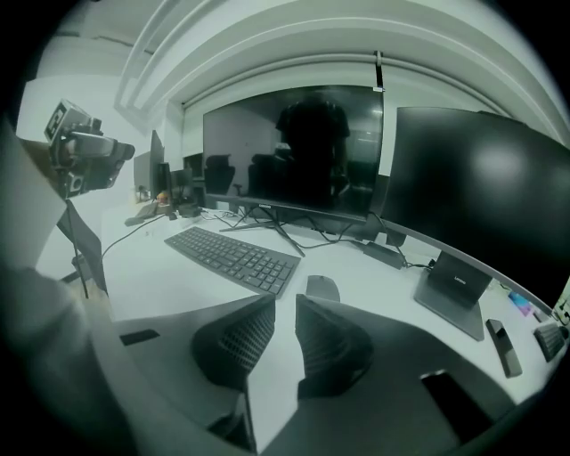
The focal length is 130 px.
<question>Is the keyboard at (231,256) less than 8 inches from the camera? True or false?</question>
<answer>false</answer>
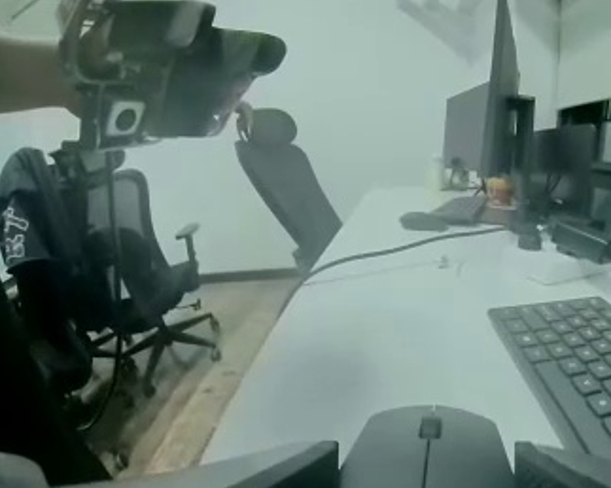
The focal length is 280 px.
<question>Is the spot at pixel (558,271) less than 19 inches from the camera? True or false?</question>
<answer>true</answer>
